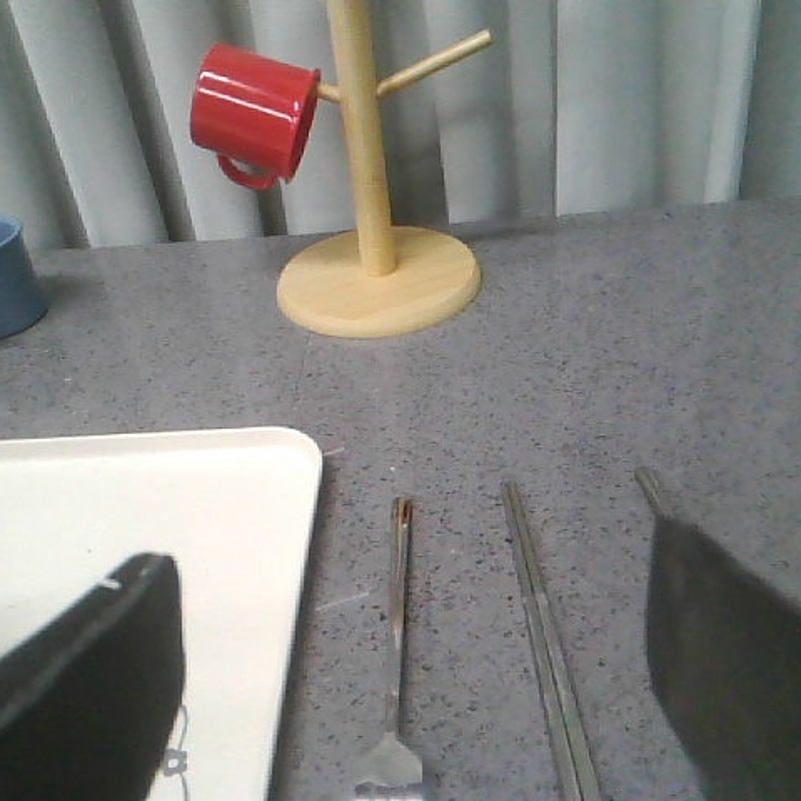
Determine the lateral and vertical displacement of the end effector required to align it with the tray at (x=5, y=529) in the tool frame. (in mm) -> 208 mm left, 149 mm down
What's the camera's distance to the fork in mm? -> 305 mm
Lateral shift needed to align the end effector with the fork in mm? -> 10 mm left
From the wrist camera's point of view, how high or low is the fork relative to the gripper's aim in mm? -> 170 mm down
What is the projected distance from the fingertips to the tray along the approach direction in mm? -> 270 mm
